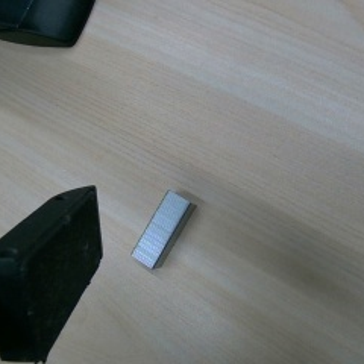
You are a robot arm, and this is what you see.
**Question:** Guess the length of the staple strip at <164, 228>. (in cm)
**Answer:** 3.4 centimeters.

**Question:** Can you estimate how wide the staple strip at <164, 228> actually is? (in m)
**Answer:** 0.014 meters.

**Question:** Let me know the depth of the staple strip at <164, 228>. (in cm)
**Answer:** 14.5 centimeters.

